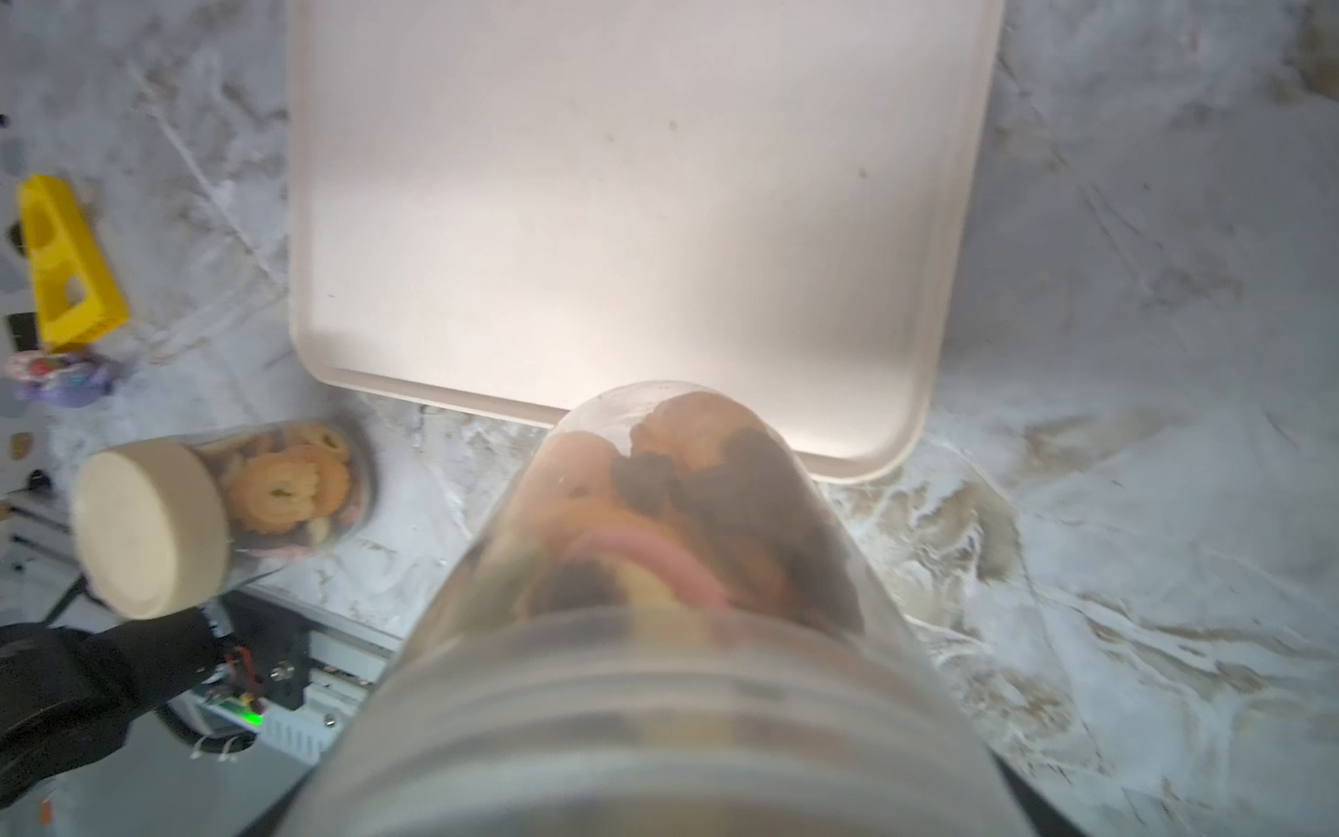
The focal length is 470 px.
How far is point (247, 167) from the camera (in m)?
0.327
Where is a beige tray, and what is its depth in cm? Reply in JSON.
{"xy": [602, 193], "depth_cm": 24.5}
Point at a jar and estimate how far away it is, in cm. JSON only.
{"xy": [192, 513], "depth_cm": 22.4}
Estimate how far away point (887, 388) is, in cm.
21.6
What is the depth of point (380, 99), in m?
0.282
